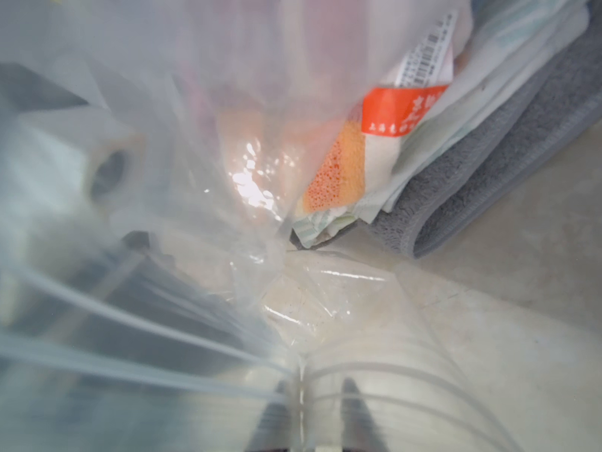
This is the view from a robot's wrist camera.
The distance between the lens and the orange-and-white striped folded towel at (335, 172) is 115 millimeters.
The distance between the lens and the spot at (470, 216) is 131 millimeters.
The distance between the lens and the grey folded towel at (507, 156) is 117 millimeters.
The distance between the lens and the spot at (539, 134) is 108 millimeters.
